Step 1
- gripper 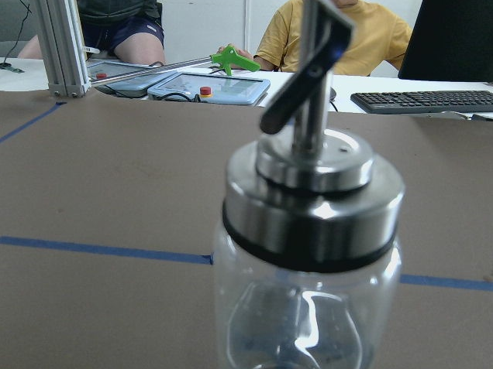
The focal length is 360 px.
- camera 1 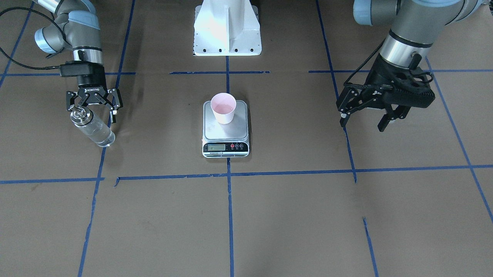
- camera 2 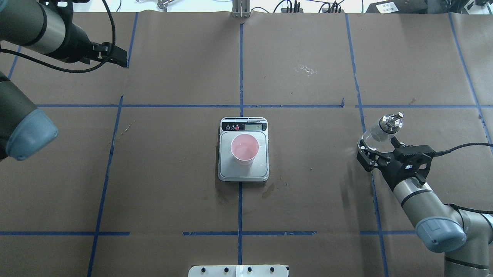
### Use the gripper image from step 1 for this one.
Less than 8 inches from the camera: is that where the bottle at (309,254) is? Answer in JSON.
{"result": true}

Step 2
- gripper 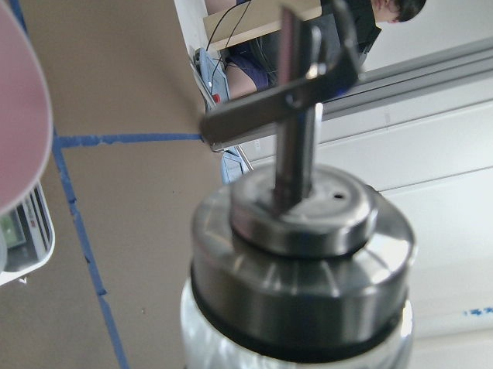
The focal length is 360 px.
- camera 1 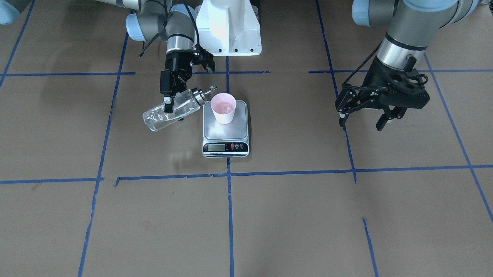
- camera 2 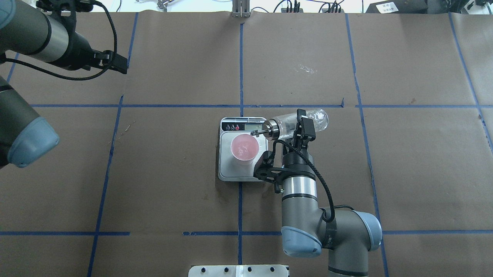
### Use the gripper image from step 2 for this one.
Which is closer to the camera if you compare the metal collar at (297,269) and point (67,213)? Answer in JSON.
{"result": "metal collar at (297,269)"}

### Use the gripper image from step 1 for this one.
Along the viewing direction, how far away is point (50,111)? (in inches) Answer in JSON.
{"result_in": 23.7}

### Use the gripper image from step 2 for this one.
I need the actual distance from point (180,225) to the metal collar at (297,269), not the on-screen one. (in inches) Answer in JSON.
{"result_in": 13.9}

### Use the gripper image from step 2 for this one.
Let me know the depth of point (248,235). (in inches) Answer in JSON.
{"result_in": 5.6}

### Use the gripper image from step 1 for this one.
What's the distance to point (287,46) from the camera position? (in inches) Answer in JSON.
{"result_in": 55.3}

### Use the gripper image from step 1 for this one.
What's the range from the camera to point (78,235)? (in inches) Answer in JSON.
{"result_in": 13.0}

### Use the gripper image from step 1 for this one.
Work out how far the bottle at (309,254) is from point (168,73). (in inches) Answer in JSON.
{"result_in": 43.1}

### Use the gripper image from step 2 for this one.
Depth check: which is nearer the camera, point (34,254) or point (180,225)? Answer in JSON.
{"result": "point (34,254)"}

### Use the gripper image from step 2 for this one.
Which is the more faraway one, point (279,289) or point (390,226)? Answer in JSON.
{"result": "point (390,226)"}

